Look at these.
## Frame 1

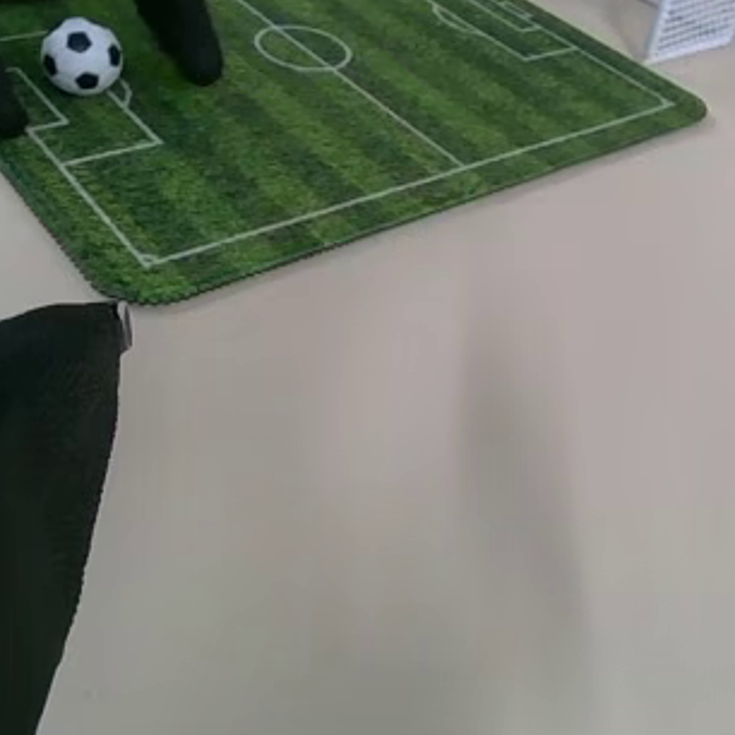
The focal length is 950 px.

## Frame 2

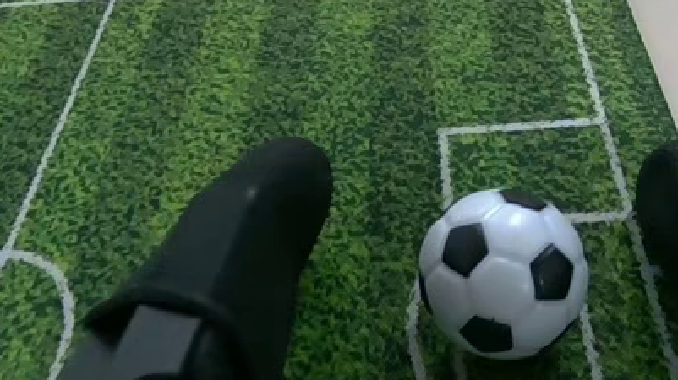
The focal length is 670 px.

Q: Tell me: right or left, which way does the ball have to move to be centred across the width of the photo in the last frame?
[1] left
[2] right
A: 1
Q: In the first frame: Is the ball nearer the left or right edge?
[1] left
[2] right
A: 1
